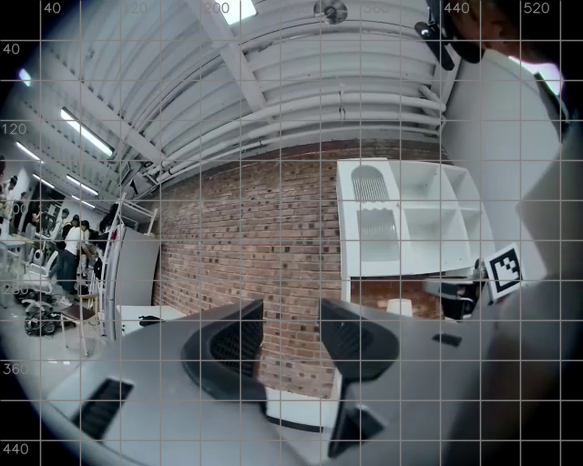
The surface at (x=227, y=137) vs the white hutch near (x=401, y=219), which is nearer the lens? The nearer one is the white hutch near (x=401, y=219).
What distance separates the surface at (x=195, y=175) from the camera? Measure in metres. Roughly 1.8 m.
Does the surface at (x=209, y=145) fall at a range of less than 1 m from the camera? Nope
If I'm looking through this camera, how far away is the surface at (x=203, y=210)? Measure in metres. Approximately 1.5 m.
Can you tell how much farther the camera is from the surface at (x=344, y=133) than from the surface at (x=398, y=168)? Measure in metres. About 0.5 m further away.
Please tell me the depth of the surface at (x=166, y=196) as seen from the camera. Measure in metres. It's roughly 2.0 m from the lens.
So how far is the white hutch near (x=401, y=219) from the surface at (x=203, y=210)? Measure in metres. I get 1.8 m.
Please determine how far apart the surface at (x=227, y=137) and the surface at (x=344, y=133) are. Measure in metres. About 1.4 m, straight-line.
